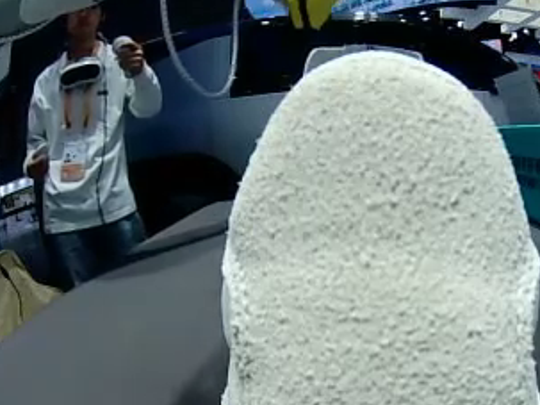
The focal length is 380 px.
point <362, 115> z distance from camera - 7.2 cm
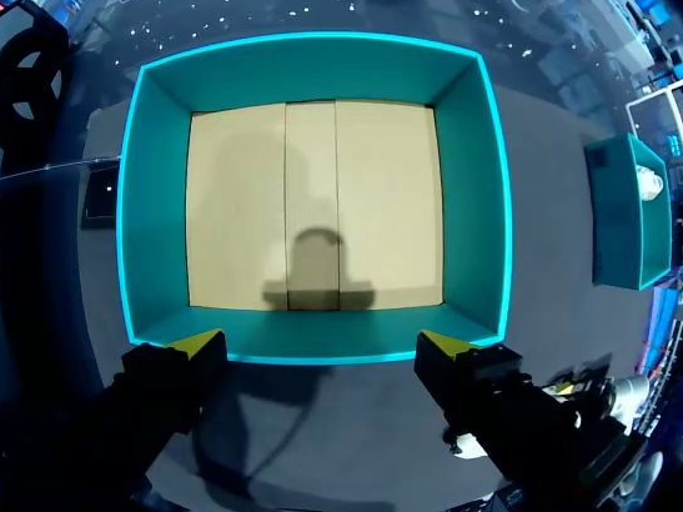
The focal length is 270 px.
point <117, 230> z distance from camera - 18.6 cm
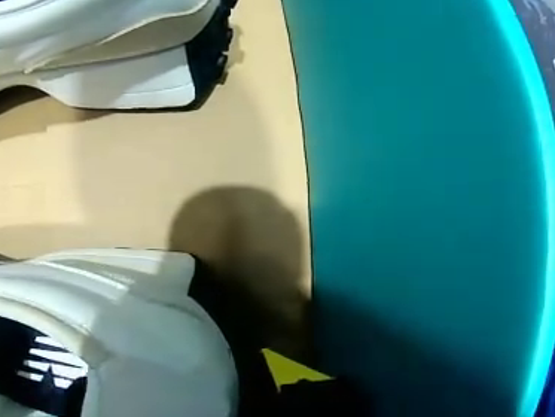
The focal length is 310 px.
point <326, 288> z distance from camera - 15.0 cm
